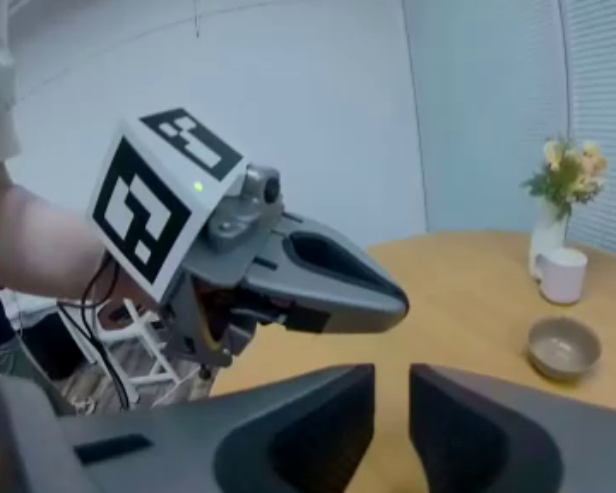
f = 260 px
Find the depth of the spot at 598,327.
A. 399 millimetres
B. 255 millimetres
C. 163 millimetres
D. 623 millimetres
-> B. 255 millimetres
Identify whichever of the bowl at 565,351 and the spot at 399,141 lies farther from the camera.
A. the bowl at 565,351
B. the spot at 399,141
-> B. the spot at 399,141
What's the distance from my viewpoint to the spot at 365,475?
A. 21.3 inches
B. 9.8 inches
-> B. 9.8 inches
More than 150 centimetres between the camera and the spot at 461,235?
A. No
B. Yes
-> A. No
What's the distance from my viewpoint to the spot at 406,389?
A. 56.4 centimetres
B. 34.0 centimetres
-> B. 34.0 centimetres
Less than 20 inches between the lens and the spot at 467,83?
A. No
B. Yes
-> A. No
